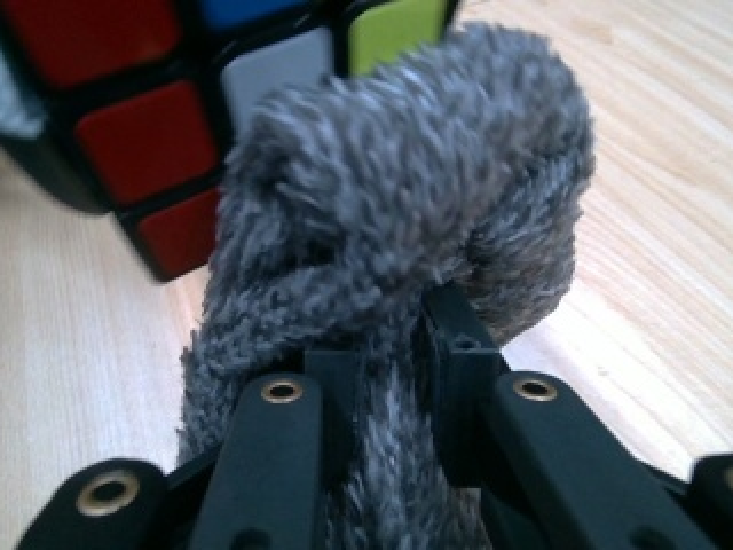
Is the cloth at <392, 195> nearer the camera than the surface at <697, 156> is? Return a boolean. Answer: True
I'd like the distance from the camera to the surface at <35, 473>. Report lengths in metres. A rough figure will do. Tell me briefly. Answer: The distance between the lens and the surface at <35, 473> is 0.17 metres.
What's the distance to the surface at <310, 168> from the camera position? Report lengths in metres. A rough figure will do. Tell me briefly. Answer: The camera sees the surface at <310, 168> at a depth of 0.07 metres.
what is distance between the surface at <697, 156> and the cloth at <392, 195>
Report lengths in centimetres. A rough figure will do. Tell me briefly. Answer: The cloth at <392, 195> lies at a distance from the surface at <697, 156> of about 28 centimetres.
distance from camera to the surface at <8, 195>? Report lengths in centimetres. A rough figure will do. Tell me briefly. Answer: Relative to the camera, the surface at <8, 195> sits at a depth of 25 centimetres.
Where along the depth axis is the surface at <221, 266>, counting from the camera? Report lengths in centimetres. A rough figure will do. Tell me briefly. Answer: The range from the camera to the surface at <221, 266> is 8 centimetres.
